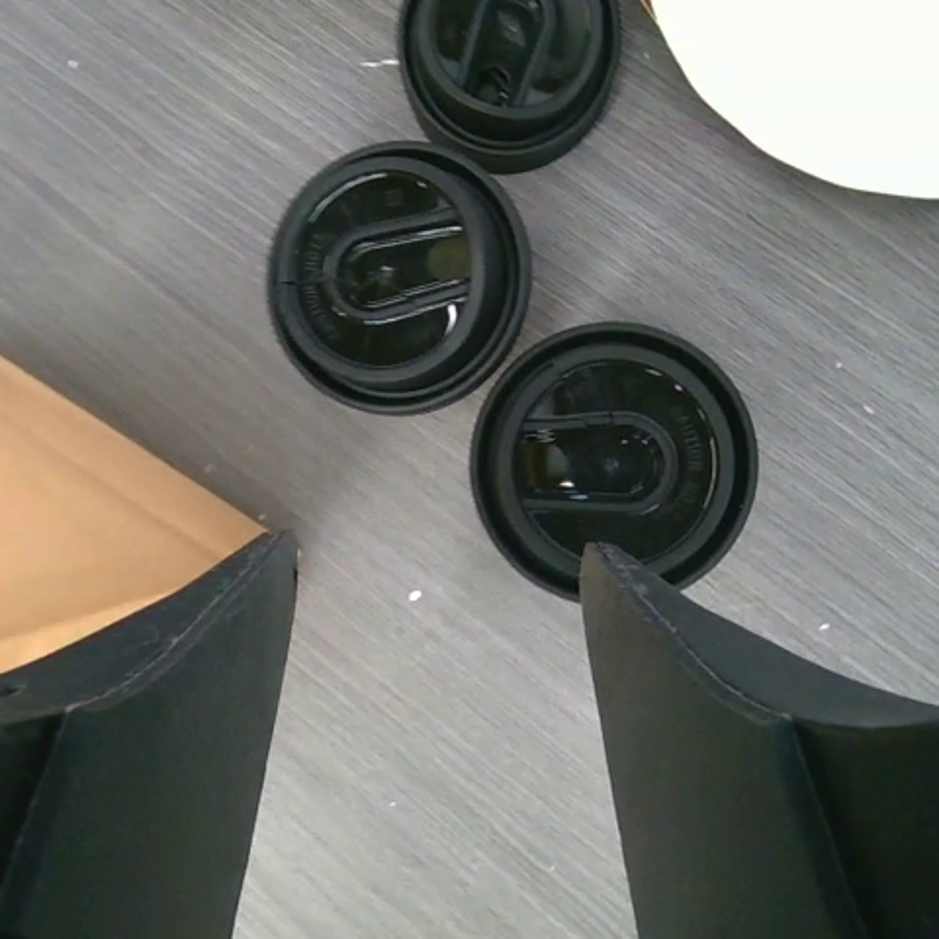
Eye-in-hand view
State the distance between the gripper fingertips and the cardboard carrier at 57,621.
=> 10.9 cm.
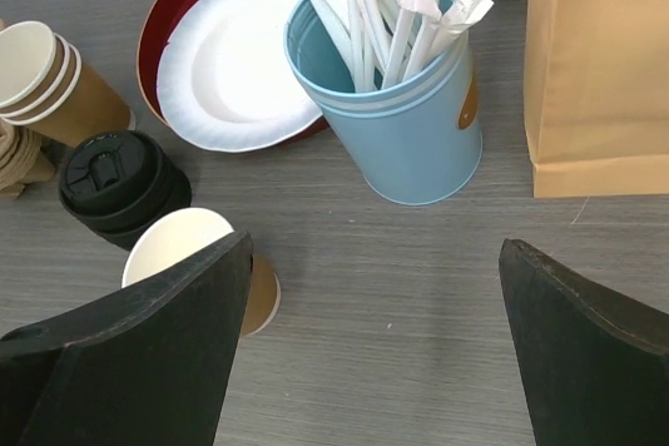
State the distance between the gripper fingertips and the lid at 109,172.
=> 34.0 cm.
